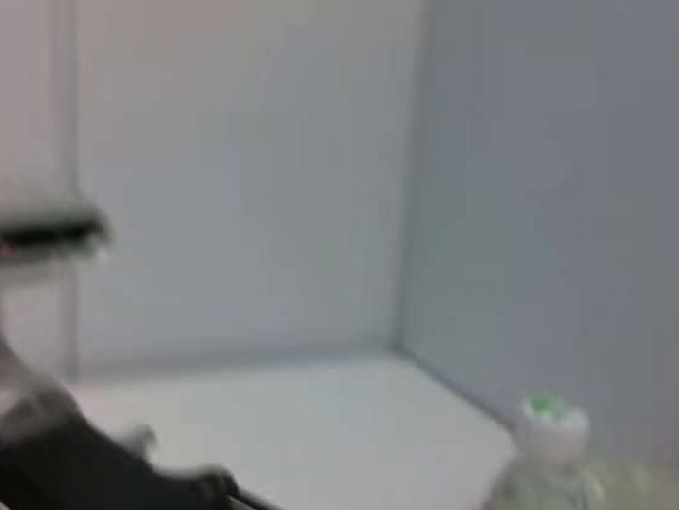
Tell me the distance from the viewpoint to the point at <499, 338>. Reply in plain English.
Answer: That's 74.0 centimetres.
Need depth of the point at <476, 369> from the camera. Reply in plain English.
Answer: Its depth is about 77.1 centimetres.
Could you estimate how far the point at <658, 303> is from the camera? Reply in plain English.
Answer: Around 59.1 centimetres.
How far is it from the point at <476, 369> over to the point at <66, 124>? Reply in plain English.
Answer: Around 46.6 centimetres, point to point.
